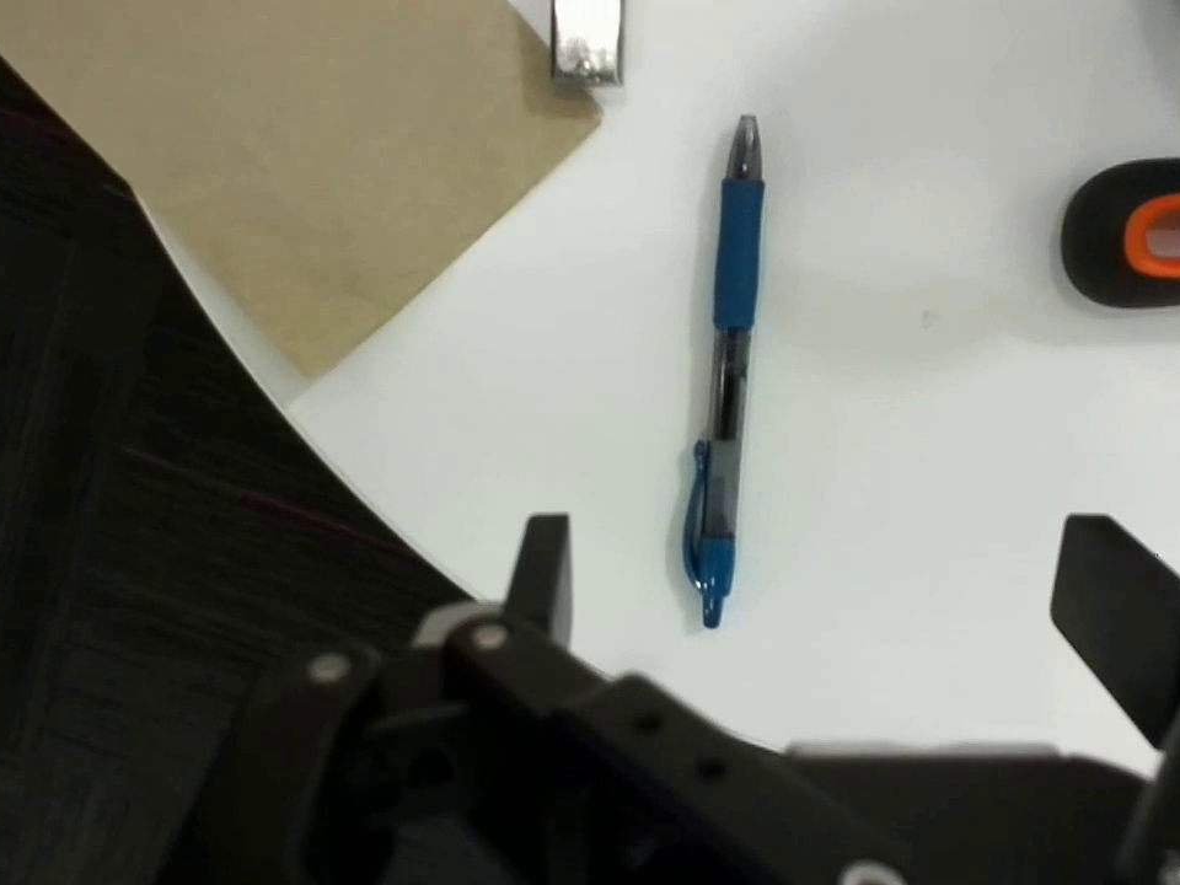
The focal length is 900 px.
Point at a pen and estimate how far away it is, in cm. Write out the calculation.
Position in the image: (713, 495)
Opposite edges: (703, 618), (745, 116)
Span in the image = sqrt((745 - 703)^2 + (618 - 116)^2) = 504 px
Actual span ≈ 13.9 cm
Distance from the camera = focal length * actual span / span in the image = 900 * 13.9 / 504 = 24.8 cm
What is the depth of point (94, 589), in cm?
102.2
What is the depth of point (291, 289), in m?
0.238
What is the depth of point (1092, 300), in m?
0.246
